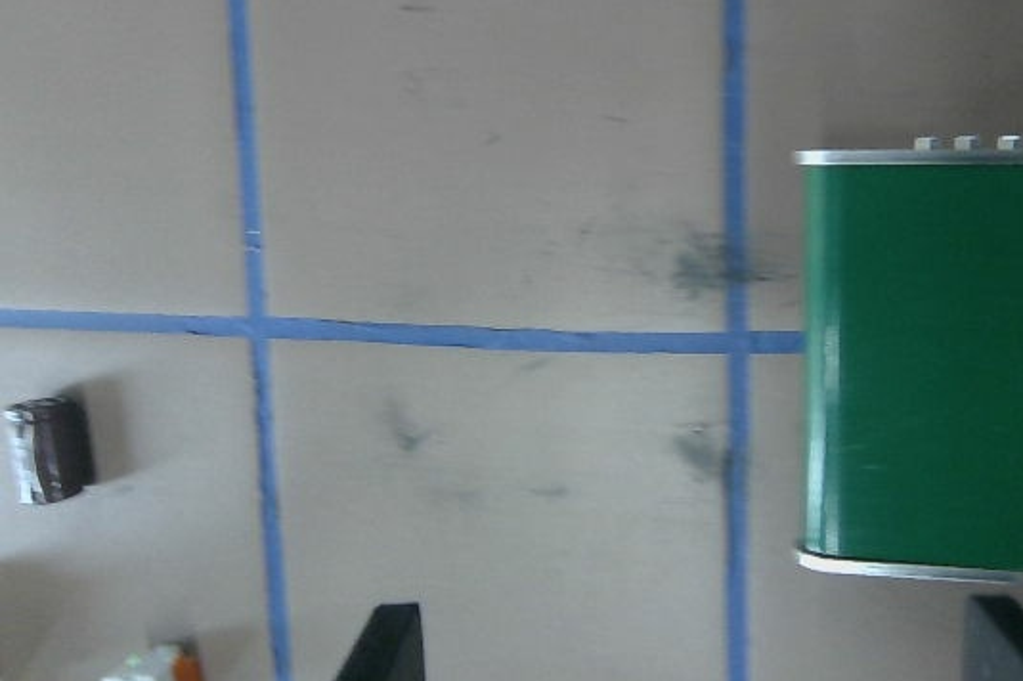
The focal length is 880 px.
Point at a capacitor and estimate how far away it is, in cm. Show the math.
Location: (48, 429)
Edges: (41, 398), (59, 500)
Size in the image = sqrt((59 - 41)**2 + (500 - 398)**2) = 104 px
Real size ~ 5.5 cm
Distance = focal length * real size / size in the image = 880 * 5.5 / 104 = 46.5 cm
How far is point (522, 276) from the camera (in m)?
0.425
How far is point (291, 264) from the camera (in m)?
0.444
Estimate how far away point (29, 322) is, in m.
0.473
